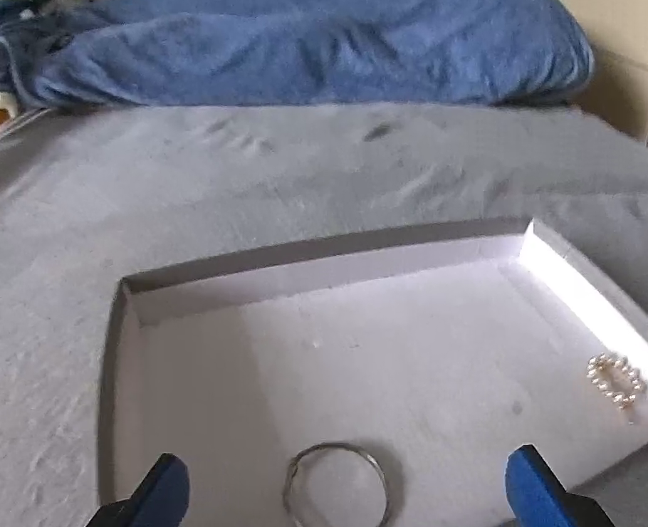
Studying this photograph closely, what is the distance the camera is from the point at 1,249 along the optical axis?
34.1cm

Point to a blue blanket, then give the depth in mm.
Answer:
(321, 47), 823 mm

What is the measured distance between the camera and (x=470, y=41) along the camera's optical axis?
83.8 centimetres

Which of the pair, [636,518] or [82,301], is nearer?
[636,518]

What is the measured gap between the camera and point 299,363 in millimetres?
233

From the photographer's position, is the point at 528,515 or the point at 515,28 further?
the point at 515,28

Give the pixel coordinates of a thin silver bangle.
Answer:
(337, 503)

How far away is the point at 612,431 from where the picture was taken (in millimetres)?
188

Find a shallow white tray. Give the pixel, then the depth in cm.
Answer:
(179, 382), 21.9 cm

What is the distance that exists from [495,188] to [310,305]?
11.52 inches

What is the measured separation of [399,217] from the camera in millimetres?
387

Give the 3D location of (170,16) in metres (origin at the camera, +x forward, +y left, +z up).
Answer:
(0.815, 0.336, 0.554)

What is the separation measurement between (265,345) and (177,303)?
0.206ft

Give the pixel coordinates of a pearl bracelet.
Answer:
(614, 383)

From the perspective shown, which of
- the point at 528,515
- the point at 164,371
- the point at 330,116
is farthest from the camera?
the point at 330,116

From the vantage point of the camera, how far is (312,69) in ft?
2.72

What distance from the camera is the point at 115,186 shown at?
17.60 inches

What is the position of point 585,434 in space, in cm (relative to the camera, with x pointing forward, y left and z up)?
(18.8, -13.8, -8.5)

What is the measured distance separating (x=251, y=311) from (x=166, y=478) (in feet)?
0.58

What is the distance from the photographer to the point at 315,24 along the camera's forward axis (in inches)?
32.38

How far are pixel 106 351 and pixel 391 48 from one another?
2.893 feet
